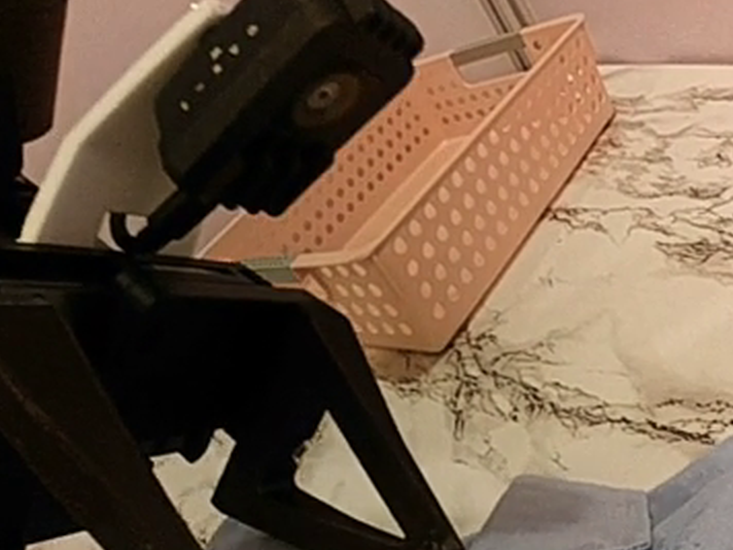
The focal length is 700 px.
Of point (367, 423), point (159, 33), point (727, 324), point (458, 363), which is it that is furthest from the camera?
point (159, 33)

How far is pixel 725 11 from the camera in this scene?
0.464 meters

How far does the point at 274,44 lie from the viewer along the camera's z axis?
0.406ft

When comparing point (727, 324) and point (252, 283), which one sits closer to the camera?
point (252, 283)

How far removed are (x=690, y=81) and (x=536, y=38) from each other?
0.126 m

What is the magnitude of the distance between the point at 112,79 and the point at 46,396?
1.630 ft

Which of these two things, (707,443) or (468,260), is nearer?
(707,443)

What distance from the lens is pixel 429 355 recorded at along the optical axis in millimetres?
406

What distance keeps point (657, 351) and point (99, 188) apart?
0.256 meters

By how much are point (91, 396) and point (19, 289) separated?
0.118 feet

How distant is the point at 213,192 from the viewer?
0.145 meters

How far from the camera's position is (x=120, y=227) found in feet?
0.527

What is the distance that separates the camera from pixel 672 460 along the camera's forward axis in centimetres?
25.5

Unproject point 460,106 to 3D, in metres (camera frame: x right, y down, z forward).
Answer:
(0.083, -0.152, 0.618)

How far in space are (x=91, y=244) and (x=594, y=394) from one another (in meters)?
0.237

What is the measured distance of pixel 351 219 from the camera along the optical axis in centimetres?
59.2

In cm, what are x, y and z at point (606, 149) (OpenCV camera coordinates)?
(17.4, -9.4, 48.8)

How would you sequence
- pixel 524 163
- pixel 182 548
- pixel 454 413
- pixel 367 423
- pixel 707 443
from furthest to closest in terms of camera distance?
pixel 524 163 > pixel 454 413 > pixel 707 443 > pixel 367 423 > pixel 182 548

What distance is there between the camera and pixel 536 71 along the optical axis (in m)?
0.444

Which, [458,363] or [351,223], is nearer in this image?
[458,363]

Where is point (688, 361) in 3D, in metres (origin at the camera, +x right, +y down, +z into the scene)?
(0.144, 0.036, 0.290)

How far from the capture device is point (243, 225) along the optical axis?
527 millimetres
